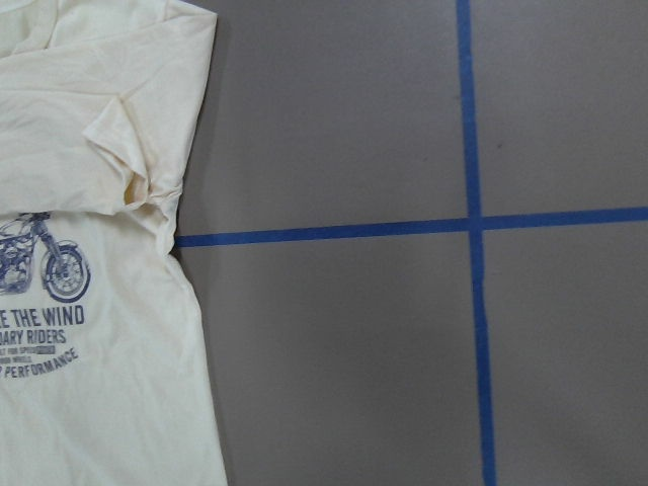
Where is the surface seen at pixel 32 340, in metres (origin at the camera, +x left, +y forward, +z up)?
(0.264, 0.422, -0.090)

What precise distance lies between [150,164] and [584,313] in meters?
0.352

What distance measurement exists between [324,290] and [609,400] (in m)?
0.213

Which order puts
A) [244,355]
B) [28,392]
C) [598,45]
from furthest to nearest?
[28,392], [244,355], [598,45]

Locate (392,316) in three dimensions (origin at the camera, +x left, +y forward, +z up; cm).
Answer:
(-5.1, 35.4, -5.7)

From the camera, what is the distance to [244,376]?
0.380 metres

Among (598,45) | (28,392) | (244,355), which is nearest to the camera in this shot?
(598,45)

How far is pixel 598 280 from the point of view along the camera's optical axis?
32.2cm

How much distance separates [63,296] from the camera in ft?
1.359

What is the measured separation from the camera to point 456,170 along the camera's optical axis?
34.2 centimetres

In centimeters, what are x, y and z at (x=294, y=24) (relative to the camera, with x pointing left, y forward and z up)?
(2.4, 36.8, 17.0)

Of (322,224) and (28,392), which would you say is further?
(28,392)

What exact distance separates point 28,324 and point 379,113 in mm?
360

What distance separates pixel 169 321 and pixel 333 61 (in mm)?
249

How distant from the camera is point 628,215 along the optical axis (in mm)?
317

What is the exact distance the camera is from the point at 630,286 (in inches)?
12.51

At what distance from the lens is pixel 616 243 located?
319 mm

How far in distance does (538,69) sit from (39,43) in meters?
0.421

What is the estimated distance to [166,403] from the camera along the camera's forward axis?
1.294 feet

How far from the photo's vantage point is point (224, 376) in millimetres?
383

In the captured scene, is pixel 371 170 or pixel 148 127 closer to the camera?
pixel 371 170

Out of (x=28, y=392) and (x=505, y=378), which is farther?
(x=28, y=392)

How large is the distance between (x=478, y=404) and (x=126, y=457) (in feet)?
0.977
